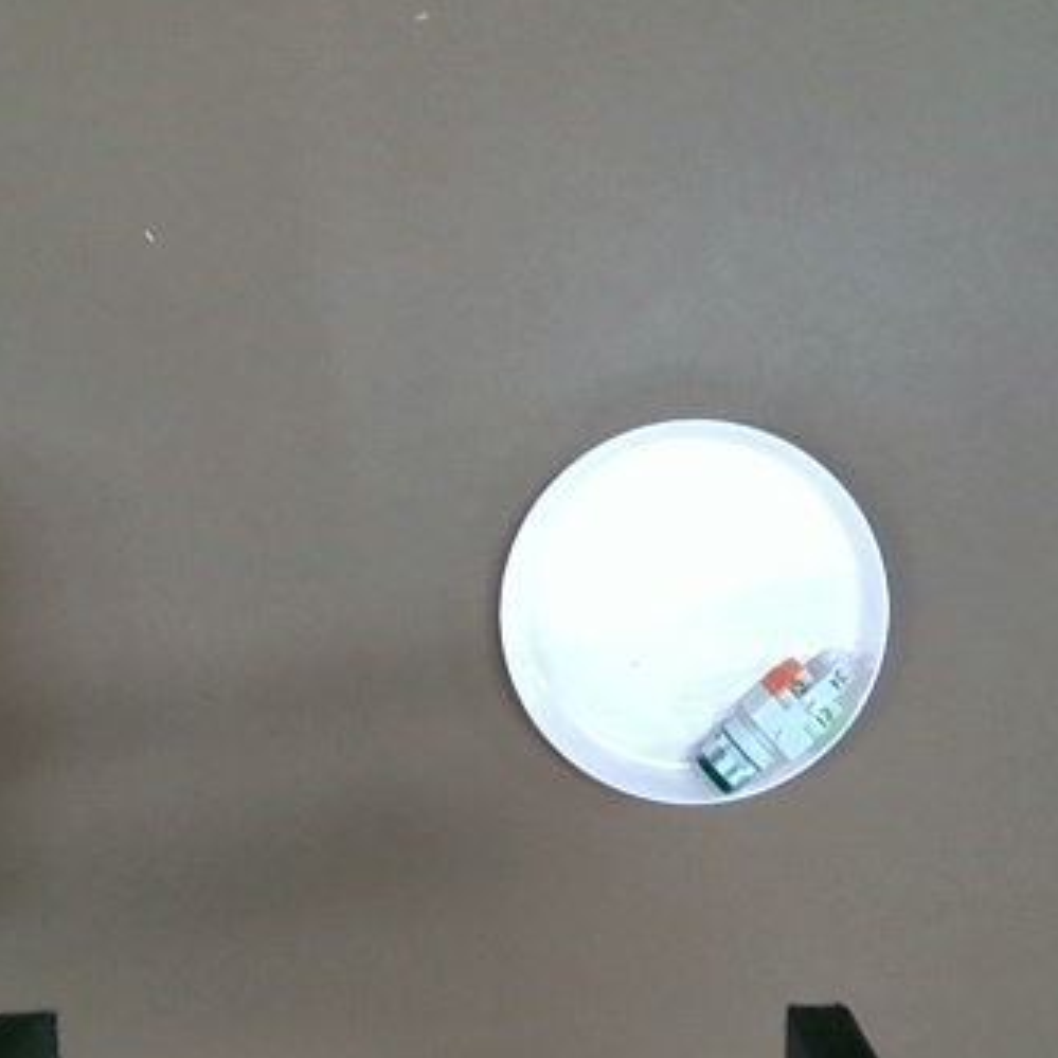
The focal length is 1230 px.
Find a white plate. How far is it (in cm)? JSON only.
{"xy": [694, 554], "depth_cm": 60.0}
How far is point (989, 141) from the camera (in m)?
0.58
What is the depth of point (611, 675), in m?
0.61
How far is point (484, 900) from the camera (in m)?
0.62
